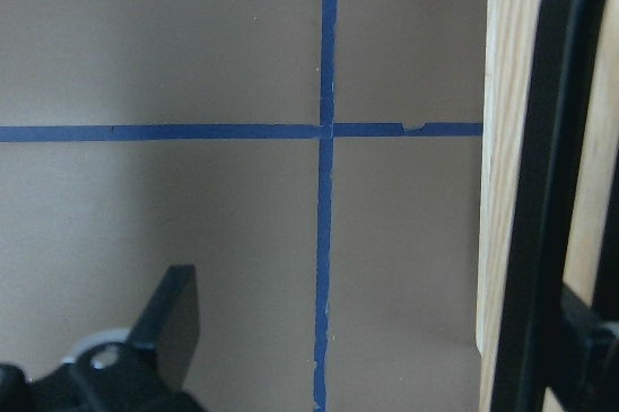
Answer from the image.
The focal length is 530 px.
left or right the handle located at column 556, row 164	right
